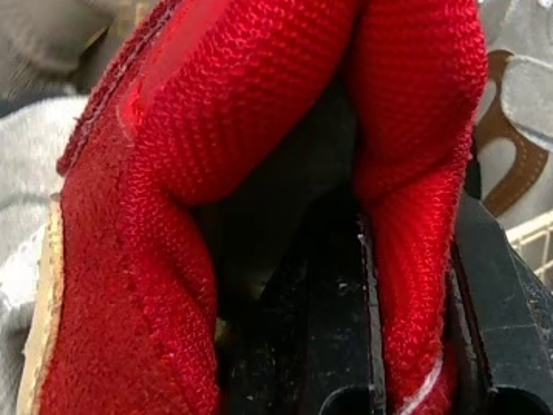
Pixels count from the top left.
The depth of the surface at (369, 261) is 7 centimeters.
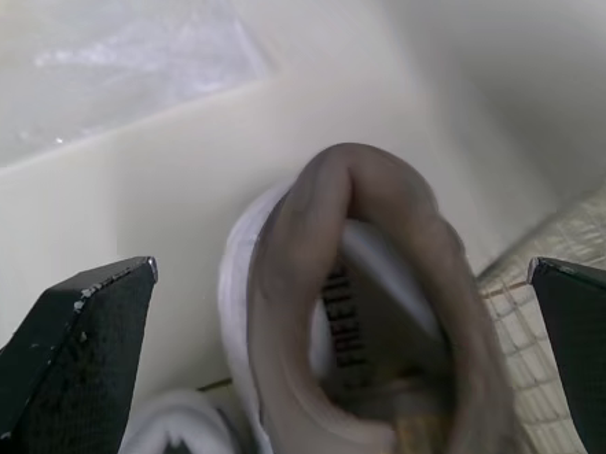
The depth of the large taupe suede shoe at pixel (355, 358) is 16 centimeters.
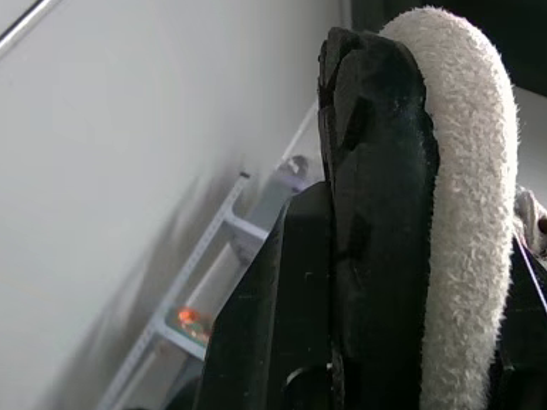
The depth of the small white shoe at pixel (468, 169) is 6 centimeters.
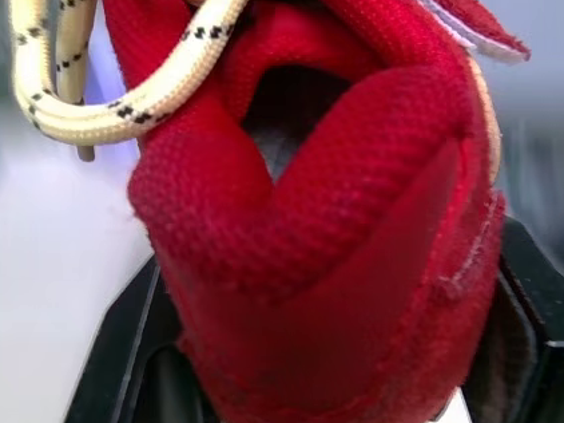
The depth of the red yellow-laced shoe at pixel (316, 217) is 5 centimeters.
